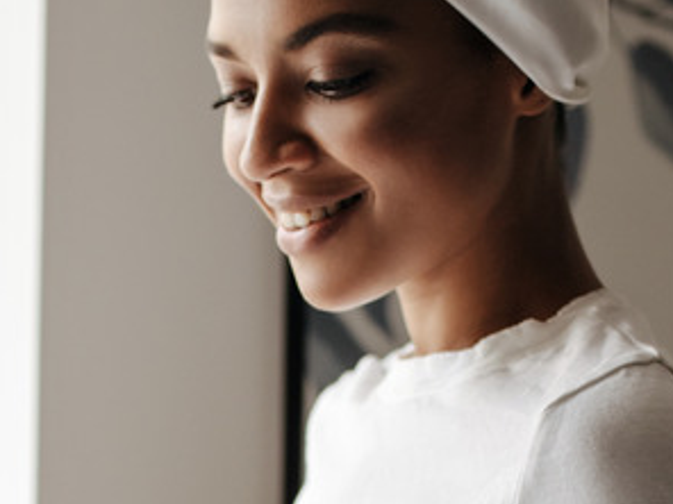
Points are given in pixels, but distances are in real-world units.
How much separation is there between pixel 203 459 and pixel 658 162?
525 mm

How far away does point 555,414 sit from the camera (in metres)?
0.58

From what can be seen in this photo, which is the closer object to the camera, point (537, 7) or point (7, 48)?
point (537, 7)

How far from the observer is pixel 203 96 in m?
0.89

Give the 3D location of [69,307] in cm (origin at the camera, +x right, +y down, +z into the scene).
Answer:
(-16, 3, 82)

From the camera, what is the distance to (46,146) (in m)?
0.80

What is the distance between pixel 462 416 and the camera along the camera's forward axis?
0.67 meters

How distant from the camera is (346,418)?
0.78 metres

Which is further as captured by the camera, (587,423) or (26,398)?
(26,398)

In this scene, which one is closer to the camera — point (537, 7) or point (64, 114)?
point (537, 7)

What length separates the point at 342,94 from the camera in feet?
2.00

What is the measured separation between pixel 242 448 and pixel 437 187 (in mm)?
360

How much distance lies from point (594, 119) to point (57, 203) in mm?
536

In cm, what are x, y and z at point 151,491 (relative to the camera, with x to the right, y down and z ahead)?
(-12, 15, 88)

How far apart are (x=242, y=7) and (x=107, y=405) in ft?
1.02

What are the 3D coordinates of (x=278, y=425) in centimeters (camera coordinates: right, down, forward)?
(-4, 12, 94)

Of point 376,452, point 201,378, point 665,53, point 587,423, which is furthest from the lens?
point 665,53

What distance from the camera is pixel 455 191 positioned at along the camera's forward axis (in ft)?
2.05

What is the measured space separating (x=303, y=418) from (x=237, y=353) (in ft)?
0.23

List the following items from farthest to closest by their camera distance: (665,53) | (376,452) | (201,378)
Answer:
(665,53)
(201,378)
(376,452)

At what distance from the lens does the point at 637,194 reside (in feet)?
4.00

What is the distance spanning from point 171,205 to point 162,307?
65mm

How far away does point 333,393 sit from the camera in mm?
831
